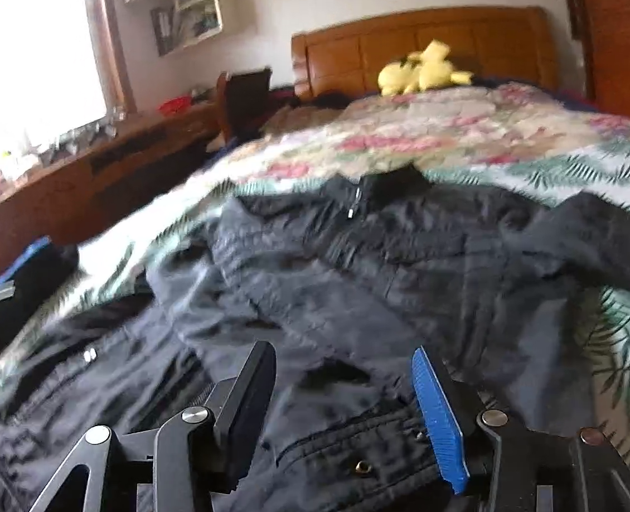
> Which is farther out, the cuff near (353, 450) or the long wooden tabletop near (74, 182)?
the long wooden tabletop
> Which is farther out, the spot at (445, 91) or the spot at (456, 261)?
the spot at (445, 91)
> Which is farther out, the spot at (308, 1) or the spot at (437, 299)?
the spot at (308, 1)
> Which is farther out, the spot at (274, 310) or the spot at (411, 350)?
the spot at (274, 310)
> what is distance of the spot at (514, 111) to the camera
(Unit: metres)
roughly 0.991 m
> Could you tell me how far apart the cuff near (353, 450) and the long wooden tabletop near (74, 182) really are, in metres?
roughly 1.439 m
